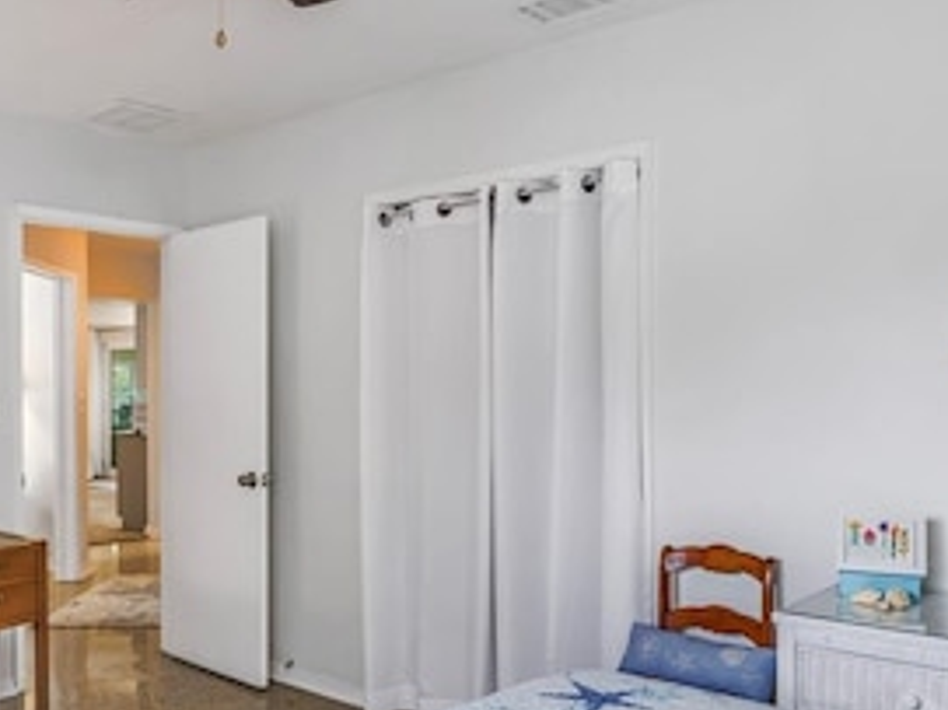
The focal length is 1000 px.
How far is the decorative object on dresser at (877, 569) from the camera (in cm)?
272.5
